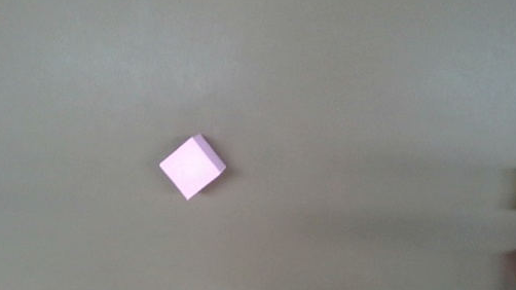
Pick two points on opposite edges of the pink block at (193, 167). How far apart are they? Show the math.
Real size: about 6.1 cm
Edges: (178, 148), (207, 183)
Size in the image = sqrt((207 - 178)^2 + (183 - 148)^2) = 45 px
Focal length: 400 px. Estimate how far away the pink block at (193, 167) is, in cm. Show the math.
Distance = focal length * real size / size in the image = 400 * 6.1 / 45 = 54.2 cm
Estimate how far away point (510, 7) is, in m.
0.53
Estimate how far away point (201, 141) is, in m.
0.57
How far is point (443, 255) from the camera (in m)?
0.59
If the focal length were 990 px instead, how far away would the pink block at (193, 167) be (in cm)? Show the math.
Distance = focal length * real size / size in the image = 990 * 6.1 / 45 = 134.2 cm
